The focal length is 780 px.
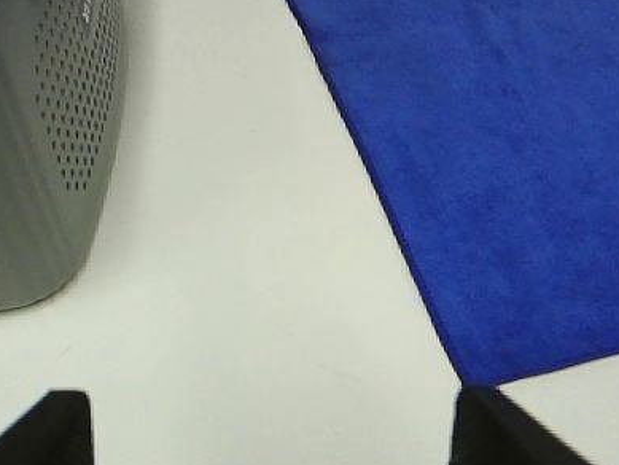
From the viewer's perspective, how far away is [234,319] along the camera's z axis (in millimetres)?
438

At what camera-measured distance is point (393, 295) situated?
1.467ft

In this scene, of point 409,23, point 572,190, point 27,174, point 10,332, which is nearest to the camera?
point 27,174

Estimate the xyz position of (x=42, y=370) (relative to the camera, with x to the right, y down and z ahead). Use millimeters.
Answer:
(-145, 74, 419)

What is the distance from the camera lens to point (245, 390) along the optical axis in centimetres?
40.8

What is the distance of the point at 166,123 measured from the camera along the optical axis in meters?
0.552

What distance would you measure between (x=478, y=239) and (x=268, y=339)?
141 mm

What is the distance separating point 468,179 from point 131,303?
0.224 metres

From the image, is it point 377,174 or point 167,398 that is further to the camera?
point 377,174

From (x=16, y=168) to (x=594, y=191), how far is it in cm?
33.8

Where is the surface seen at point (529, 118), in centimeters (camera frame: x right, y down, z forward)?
(14.8, -7.7, 54.1)

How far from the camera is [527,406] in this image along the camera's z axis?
1.309 feet

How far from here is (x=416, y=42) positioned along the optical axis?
23.72 inches

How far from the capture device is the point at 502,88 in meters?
0.564

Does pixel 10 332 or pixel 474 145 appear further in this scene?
pixel 474 145

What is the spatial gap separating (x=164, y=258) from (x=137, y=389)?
8.9cm

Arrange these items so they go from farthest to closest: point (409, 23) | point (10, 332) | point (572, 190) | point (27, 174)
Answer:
point (409, 23) > point (572, 190) > point (10, 332) > point (27, 174)

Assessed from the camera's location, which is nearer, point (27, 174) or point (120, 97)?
point (27, 174)

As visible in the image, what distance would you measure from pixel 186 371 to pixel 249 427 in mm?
48

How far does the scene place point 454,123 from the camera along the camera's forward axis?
541 millimetres

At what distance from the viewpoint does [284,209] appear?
493mm

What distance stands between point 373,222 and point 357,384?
114 millimetres

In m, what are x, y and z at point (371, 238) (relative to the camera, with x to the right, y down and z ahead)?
(0.037, 0.003, 0.475)
